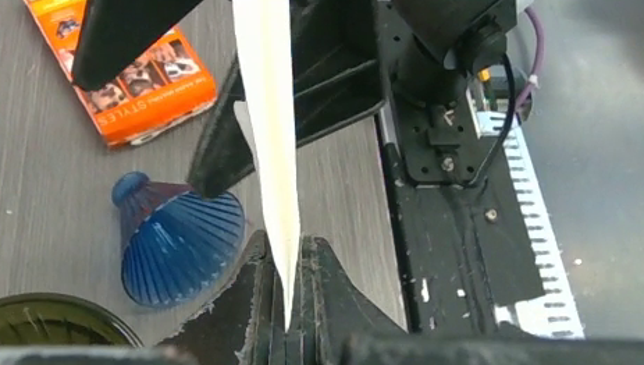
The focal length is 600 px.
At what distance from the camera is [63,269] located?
0.424 m

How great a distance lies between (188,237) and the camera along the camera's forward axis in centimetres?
42.4

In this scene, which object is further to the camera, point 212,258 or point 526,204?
point 526,204

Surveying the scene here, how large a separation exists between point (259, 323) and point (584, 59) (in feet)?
1.957

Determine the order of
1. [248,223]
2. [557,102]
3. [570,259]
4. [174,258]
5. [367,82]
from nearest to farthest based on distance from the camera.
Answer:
1. [367,82]
2. [174,258]
3. [248,223]
4. [570,259]
5. [557,102]

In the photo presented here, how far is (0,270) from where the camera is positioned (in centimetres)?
41.6

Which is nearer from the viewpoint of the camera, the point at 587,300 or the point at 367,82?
the point at 367,82

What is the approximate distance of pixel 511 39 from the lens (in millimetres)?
603

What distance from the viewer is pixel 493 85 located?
564 millimetres

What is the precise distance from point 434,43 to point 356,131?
11.3 cm

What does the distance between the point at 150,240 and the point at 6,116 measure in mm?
175

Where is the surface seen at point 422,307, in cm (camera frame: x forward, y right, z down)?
(45.5, 7.4, 9.3)

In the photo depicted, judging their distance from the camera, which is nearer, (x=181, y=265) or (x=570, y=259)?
(x=181, y=265)

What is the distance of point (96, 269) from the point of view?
1.406 ft

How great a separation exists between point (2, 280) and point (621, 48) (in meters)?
0.603

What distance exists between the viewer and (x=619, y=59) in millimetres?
611

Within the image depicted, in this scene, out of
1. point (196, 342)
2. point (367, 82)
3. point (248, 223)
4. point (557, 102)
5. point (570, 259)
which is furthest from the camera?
point (557, 102)

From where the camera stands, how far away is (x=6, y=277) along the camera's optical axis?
0.415 metres

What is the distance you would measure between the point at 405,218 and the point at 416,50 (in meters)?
0.136

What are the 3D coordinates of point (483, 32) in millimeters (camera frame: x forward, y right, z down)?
(427, 114, -106)

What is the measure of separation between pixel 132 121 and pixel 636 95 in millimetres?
473

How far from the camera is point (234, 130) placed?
0.205m

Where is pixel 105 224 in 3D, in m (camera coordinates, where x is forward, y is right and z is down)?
(0.445, -0.163, 0.032)
